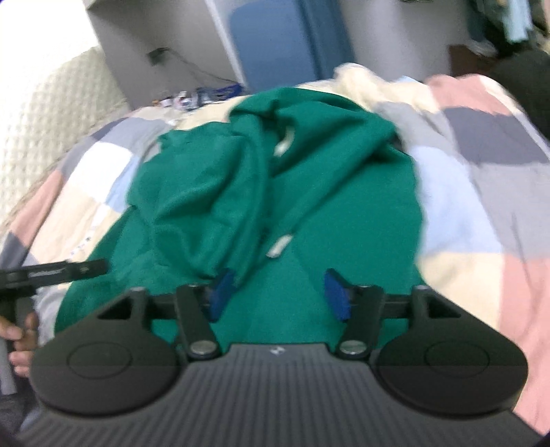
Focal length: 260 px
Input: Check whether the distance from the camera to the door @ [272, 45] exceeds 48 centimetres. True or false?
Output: True
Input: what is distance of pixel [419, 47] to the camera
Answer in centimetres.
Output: I'd estimate 149.5 centimetres.
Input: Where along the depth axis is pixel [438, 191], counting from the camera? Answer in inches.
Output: About 10.8 inches from the camera.
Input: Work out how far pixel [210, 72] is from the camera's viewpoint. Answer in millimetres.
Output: The depth is 1250 millimetres.
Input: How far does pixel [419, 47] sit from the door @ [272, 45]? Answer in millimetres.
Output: It's about 1322 millimetres.
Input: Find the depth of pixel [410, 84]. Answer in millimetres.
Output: It's roughly 494 millimetres from the lens.
